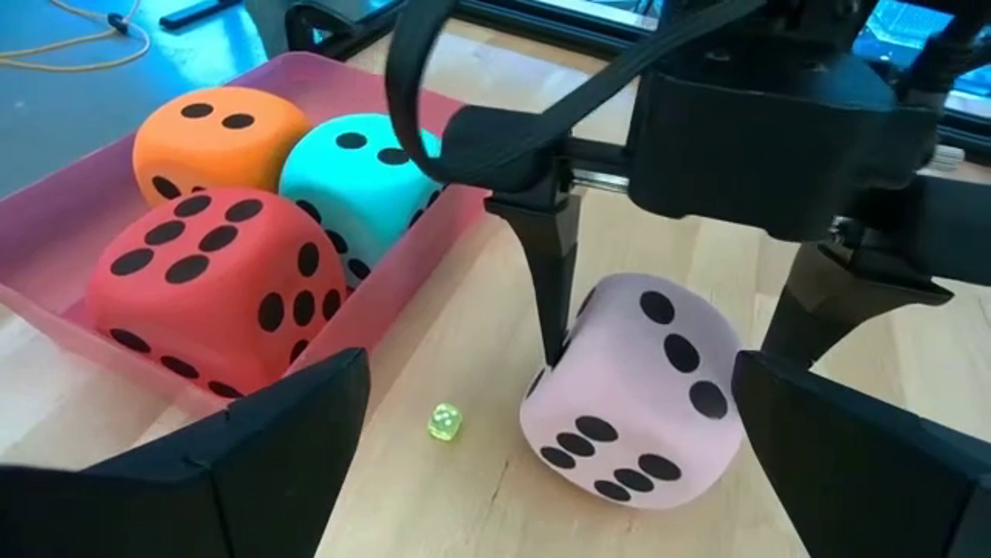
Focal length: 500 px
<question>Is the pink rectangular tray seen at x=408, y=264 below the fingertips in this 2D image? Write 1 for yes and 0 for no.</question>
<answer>0.</answer>
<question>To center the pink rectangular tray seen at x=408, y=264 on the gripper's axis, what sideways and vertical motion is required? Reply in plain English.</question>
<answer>The sideways and vertical offset from the gripper's axis to the pink rectangular tray seen at x=408, y=264 is 6.2 centimeters to the left and 3.0 centimeters down.</answer>
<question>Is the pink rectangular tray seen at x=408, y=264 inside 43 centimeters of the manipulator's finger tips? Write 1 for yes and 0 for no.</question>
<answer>1</answer>
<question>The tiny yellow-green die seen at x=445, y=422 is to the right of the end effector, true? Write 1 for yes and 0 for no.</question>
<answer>0</answer>
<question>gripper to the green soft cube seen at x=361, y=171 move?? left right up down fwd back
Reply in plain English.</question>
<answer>To touch the green soft cube seen at x=361, y=171, the robot must shift its gripper 8.3 centimeters to the left, 2.2 centimeters up and 16.9 centimeters forward.</answer>
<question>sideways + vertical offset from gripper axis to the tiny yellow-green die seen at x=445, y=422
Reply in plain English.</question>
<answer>Aligning the claw with the tiny yellow-green die seen at x=445, y=422 in the gripper frame takes 3.9 centimeters to the left and 10.1 centimeters down.</answer>
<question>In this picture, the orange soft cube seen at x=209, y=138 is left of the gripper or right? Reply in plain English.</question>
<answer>Relative to the end effector, the orange soft cube seen at x=209, y=138 falls on the left.</answer>
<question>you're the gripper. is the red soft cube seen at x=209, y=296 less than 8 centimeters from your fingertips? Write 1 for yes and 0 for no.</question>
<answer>0</answer>
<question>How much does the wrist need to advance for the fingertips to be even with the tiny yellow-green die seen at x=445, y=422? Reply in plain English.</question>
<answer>In the pointing direction, the distance still to close between the jaws and the tiny yellow-green die seen at x=445, y=422 is 12.5 centimeters.</answer>
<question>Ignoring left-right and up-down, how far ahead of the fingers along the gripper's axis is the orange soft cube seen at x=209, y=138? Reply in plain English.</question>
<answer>Depth-wise, along the approach, the orange soft cube seen at x=209, y=138 lies in front of the fingers by 17.6 centimeters.</answer>
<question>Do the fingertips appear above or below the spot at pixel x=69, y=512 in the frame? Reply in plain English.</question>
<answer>In the frame, the fingertips are above the spot at pixel x=69, y=512.</answer>
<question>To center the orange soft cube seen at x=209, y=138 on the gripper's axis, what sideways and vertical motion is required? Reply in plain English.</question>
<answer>The sideways and vertical offset from the gripper's axis to the orange soft cube seen at x=209, y=138 is 16.4 centimeters to the left and 3.8 centimeters up.</answer>
